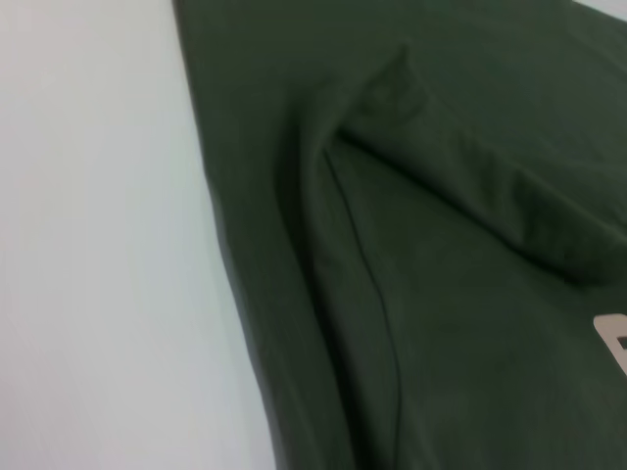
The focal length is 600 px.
Quick one: depth of the surface at (69, 92)? (in cm) Just the number.
24.0
From the camera's viewpoint, is the surface at (352, 234) closer in than the surface at (144, 443)?
no
farther from camera: the surface at (55, 451) or the surface at (159, 349)?
surface at (159, 349)
camera to the surface at (51, 321) distance pls
(in cm) Just the number.
18.7
Guess how far the surface at (238, 104) is from the lens. (in cm) Just the number.
27.7
How far is the surface at (51, 321) located from the surface at (238, 104)? (in cm) Just the number.
13.5
Straight-line distance, the surface at (69, 92) to the surface at (144, 443)? (in cm) Just the number.
14.2
